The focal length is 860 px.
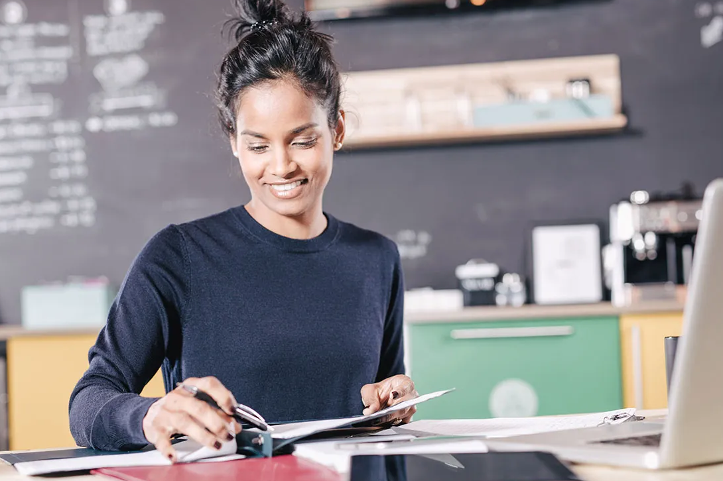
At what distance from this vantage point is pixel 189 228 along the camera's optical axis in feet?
5.06

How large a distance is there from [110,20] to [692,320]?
3.41 meters

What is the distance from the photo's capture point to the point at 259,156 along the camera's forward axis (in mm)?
1446

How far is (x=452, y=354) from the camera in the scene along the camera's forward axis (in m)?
2.96

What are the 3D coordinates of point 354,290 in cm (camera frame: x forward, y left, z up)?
(160, 1, -9)

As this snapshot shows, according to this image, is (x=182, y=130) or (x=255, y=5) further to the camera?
(x=182, y=130)

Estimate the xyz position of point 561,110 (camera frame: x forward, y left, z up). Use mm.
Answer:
(3387, -774, 502)

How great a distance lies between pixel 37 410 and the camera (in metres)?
3.04

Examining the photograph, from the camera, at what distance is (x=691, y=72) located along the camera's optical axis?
3550mm

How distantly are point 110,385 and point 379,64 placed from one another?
265cm

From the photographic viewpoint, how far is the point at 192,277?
4.87 ft

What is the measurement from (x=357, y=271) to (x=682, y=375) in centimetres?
96

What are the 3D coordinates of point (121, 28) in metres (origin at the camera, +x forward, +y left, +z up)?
(3.68, 1.02, 0.91)

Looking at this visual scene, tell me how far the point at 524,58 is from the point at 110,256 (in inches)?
75.4

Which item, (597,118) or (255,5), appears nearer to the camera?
(255,5)

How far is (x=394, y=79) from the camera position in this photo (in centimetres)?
356

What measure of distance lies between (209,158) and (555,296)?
1.54 metres

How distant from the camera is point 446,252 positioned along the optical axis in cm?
357

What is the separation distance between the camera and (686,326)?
2.31ft

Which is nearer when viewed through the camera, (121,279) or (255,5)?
(255,5)

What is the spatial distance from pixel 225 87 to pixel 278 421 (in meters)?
0.59
